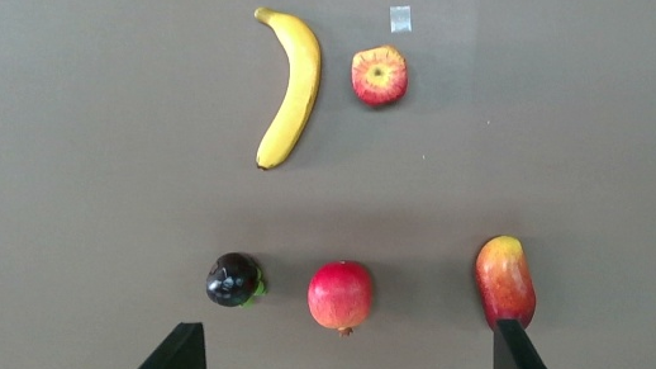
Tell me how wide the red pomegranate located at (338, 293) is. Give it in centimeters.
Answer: It's about 7.3 cm across.
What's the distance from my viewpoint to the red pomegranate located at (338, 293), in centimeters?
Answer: Roughly 55.0 cm.
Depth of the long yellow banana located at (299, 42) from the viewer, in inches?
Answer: The long yellow banana located at (299, 42) sits about 22.2 in away.
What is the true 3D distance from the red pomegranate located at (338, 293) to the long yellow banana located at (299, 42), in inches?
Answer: The distance is about 11.3 in.
